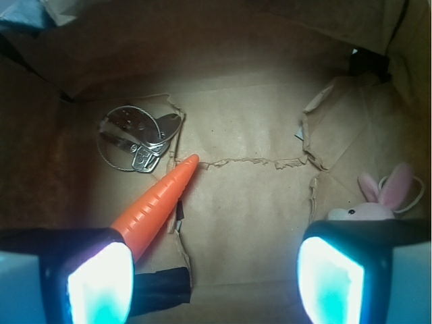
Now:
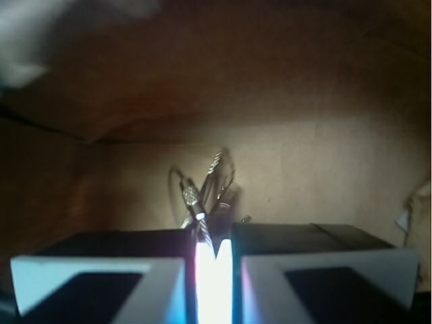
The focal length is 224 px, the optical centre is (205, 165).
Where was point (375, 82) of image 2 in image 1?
[272, 44]
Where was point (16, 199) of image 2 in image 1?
[18, 135]
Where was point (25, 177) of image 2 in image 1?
[25, 118]
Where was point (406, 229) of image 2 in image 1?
[302, 138]
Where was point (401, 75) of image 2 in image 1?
[288, 38]
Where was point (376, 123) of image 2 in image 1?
[277, 73]
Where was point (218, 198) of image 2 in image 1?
[176, 133]
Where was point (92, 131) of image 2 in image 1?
[73, 87]
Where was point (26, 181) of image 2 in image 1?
[25, 122]
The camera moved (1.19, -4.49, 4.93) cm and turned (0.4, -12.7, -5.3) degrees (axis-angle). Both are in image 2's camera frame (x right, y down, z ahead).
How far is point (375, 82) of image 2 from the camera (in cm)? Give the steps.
Same point in image 1: (272, 44)
Lens distortion: too large to triangulate
Depth ≈ 10.6 cm
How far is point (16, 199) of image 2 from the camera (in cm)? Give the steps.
Same point in image 1: (18, 135)
Lens distortion: too large to triangulate
Depth ≈ 10.7 cm
